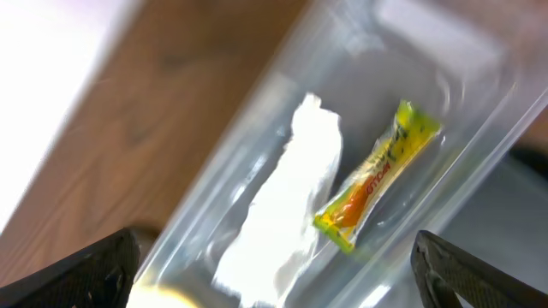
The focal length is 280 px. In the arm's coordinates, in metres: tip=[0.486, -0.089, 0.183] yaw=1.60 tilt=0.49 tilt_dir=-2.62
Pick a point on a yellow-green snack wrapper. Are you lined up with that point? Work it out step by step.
Yellow-green snack wrapper: pixel (341, 217)
Spot straight below the gripper: (317, 190)
Offset right in the image ≈ 0.021 m
Offset up in the image ≈ -0.022 m
Image right, in the arm's axes = (cos(yaw), sin(yaw)) = (cos(1.60), sin(1.60)) = (-0.029, 1.000)
Image up, in the arm's axes = (-sin(yaw), cos(yaw)) = (-1.000, -0.029)
Move = offset right × image right + offset up × image up = 0.021 × (-0.029, 1.000) + (-0.022) × (-1.000, -0.029) = (0.021, 0.022) m
Goal = tip + move = (0.486, -0.089) + (0.021, 0.022) = (0.507, -0.067) m
Distance to move = √(0.021² + 0.022²) = 0.030 m
Lined up (within 0.02 m)? 0.030 ≥ 0.02, so no
